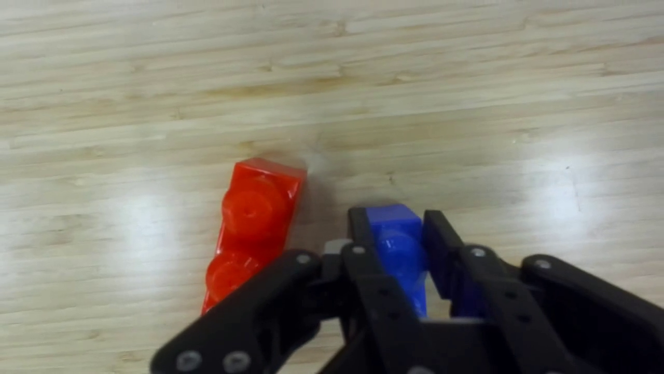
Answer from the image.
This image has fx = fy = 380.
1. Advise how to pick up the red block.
grip its long sides, below the studs
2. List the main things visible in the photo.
red block, blue block, black gripper, wooden surface
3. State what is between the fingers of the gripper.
a blue block
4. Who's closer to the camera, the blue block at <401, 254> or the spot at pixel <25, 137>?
The blue block at <401, 254>.
